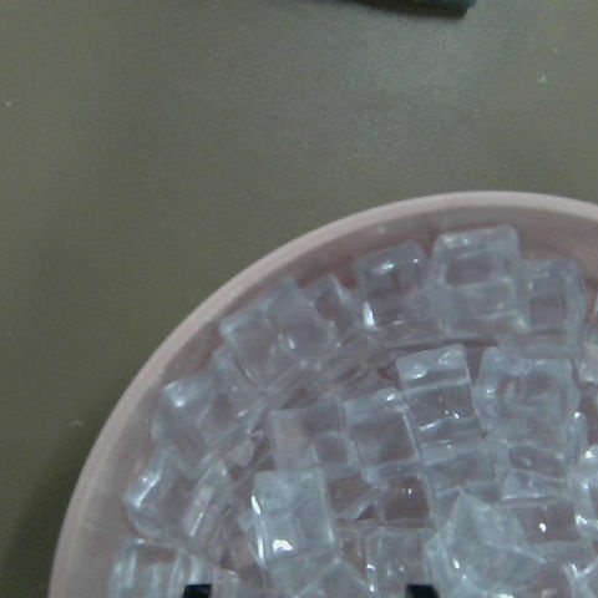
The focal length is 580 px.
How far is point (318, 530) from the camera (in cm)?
16.7
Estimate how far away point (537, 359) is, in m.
0.168
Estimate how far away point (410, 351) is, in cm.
17.6
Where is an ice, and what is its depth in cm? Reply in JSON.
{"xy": [477, 285], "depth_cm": 14.7}
